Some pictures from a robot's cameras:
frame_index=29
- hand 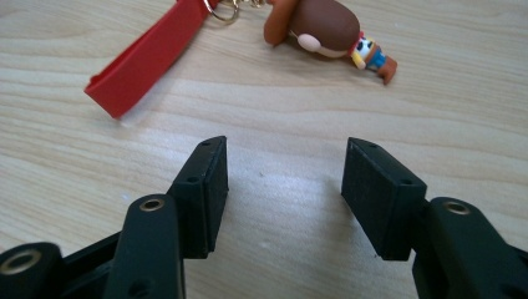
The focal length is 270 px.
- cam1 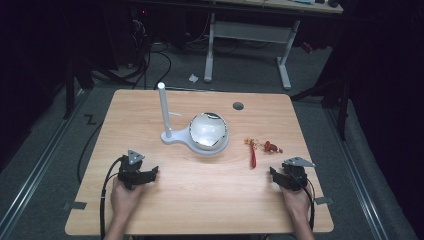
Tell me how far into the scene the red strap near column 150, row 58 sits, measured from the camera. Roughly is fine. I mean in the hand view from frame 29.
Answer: It's about 13 cm away.
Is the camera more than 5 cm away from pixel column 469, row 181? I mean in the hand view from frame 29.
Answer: yes
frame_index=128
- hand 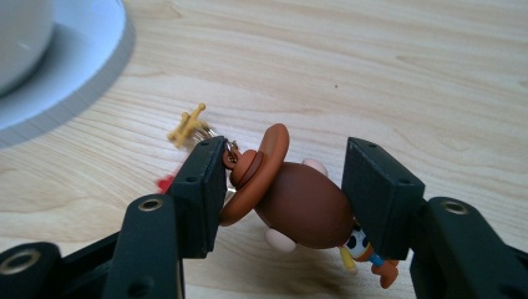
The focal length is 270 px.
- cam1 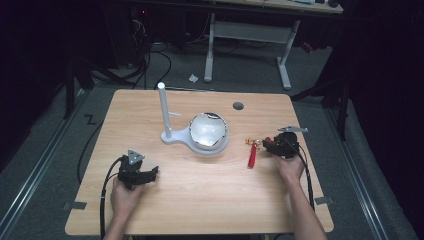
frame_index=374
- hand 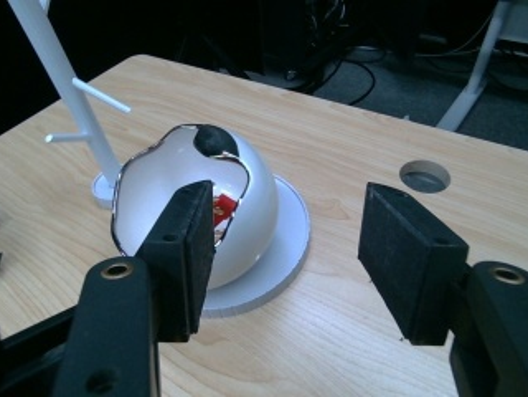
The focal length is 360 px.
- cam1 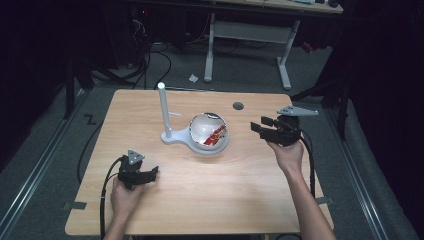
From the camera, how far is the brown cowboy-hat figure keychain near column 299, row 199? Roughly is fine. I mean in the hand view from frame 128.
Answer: Estimated at 9 cm.
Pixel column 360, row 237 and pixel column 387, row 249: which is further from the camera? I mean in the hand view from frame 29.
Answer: I'd go with pixel column 360, row 237.
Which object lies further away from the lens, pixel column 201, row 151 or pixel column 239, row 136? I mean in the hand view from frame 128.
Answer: Pixel column 239, row 136, it's more distant.
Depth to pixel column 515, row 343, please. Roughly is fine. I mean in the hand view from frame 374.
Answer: Maybe 5 cm.
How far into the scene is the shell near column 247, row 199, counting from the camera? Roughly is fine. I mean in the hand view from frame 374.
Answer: Somewhere near 24 cm.
